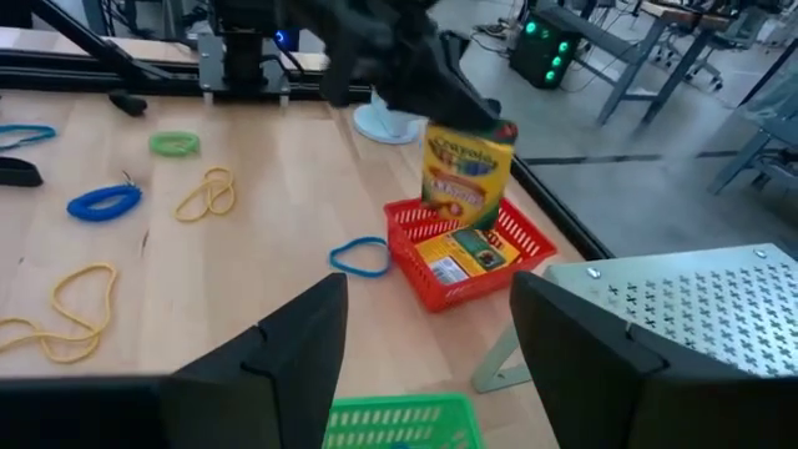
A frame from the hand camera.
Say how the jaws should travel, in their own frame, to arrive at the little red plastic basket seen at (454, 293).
0.042 m to the right / 0.140 m down / 0.236 m forward
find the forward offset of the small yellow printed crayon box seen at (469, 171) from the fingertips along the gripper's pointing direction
0.215 m
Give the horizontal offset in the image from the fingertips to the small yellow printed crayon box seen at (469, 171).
0.045 m to the right
